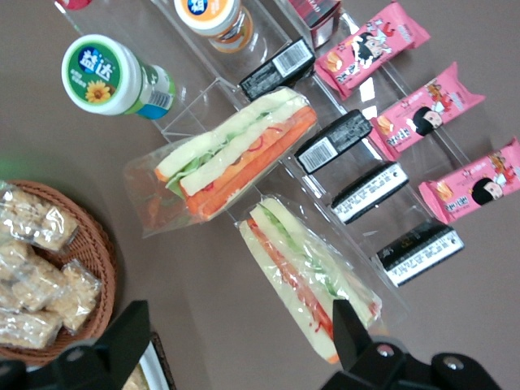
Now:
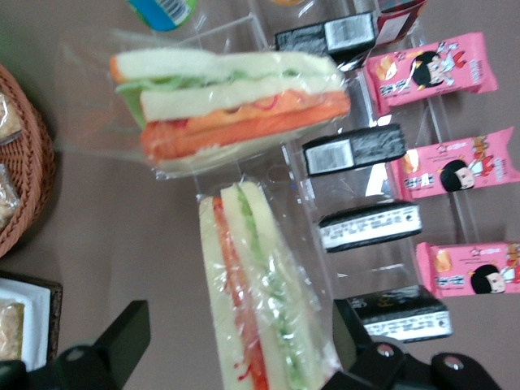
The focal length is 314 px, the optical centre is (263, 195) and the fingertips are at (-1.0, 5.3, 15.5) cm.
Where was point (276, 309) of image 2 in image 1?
[321, 279]
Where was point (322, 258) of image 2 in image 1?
[344, 230]
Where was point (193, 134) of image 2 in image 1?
[220, 190]
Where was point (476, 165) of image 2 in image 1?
[437, 105]
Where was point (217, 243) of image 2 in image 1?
[264, 251]
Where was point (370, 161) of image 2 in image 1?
[348, 145]
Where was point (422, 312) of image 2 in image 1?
[435, 238]
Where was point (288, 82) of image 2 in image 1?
[265, 122]
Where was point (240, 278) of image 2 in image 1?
[289, 269]
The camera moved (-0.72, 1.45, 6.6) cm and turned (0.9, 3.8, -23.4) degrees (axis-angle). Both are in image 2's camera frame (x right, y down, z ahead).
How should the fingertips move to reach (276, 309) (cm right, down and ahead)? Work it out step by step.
In image 1: (321, 279)
Lens distortion: small
Corrected for the turn = (321, 279) rotated by (-0.9, -3.8, 23.4) degrees = (262, 296)
Disparity in x = 262 - 276 = -14 px
Pixels from centre = 262 - 263 = -1 px
Depth = (focal length · move right - pixels from centre · move ahead) / disparity = (314 · (-0.72) - (-1) · 6.6) / (-14) = (-226.08 - (-6.6)) / (-14) = -219.48 / (-14) = 15.7 cm
Right of the camera = (x - centre x) · depth / focal length = (276 - 263) · 15.7 / 314 = 0.7 cm
Down from the camera = (y - centre y) · depth / focal length = (309 - 195) · 15.7 / 314 = 5.7 cm
From the fingertips = (right, down, depth) - fingertips = (0.7, 5.7, 15.7) - (-1.0, 5.3, 15.5) = (1.7, 0.4, 0.2) cm
Would the fingertips close on that exact spot? yes
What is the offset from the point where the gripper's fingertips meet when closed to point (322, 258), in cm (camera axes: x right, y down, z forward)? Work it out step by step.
In image 1: (344, 230)
Lens distortion: small
Corrected for the turn = (344, 230) rotated by (-0.9, -3.8, 23.4) degrees = (302, 259)
Disparity in x = 302 - 322 = -20 px
Pixels from centre = 302 - 263 = 39 px
Depth = (focal length · move right - pixels from centre · move ahead) / disparity = (314 · (-0.72) - 39 · 6.6) / (-20) = (-226.08 - 257.4) / (-20) = -483.48 / (-20) = 24.2 cm
Right of the camera = (x - centre x) · depth / focal length = (322 - 263) · 24.2 / 314 = 4.5 cm
Down from the camera = (y - centre y) · depth / focal length = (258 - 195) · 24.2 / 314 = 4.9 cm
From the fingertips = (right, down, depth) - fingertips = (4.5, 4.9, 24.2) - (-1.0, 5.3, 15.5) = (5.5, -0.4, 8.7) cm
Would the fingertips close on that exact spot? no
